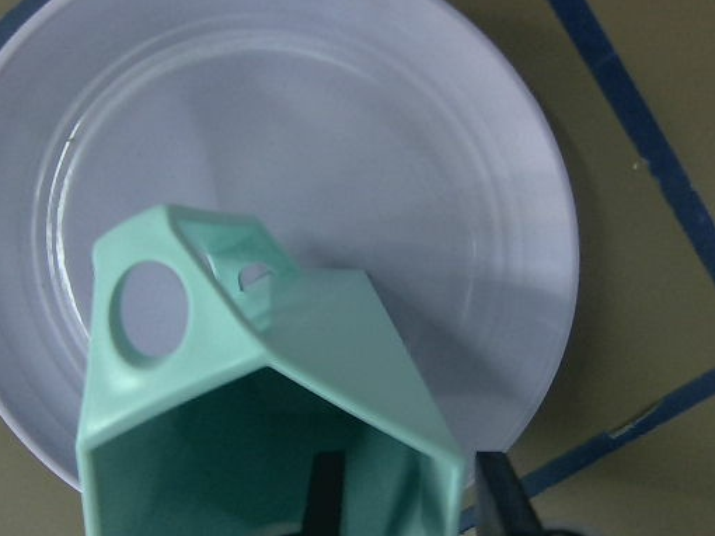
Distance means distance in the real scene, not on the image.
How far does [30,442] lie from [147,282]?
0.067m

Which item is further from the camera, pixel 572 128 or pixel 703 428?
pixel 703 428

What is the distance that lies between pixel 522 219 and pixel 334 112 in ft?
0.230

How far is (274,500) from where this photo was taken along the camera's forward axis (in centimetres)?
19.7

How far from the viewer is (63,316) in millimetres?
228

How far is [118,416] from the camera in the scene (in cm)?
12.8

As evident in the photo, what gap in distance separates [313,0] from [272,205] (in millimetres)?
67

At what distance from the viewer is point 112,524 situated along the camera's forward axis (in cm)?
14.0

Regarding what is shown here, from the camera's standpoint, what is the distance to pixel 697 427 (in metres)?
0.244

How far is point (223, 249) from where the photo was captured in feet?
0.657

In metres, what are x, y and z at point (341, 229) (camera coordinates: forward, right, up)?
(0.223, -0.006, 0.013)

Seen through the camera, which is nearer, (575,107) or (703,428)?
(575,107)

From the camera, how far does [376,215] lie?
0.221 metres

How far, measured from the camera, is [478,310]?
0.225 m

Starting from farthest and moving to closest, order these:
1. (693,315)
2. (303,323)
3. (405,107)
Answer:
(693,315)
(405,107)
(303,323)

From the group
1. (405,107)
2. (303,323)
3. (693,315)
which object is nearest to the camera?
(303,323)

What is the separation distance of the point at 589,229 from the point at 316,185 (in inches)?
3.75

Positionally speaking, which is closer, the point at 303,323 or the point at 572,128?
the point at 303,323

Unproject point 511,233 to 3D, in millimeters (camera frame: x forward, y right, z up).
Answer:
(213, 50, 11)

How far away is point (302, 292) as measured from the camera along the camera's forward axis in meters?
0.185

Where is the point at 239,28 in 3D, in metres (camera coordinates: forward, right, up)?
(0.201, -0.037, 0.074)

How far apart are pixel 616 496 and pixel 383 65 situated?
185mm

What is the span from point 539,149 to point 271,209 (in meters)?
0.090
